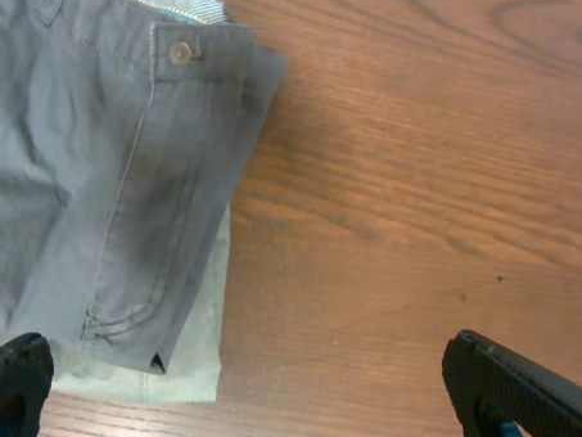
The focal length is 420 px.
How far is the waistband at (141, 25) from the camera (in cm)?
28.8
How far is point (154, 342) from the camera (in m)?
0.242
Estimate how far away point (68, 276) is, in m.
0.252
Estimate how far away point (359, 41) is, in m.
0.386
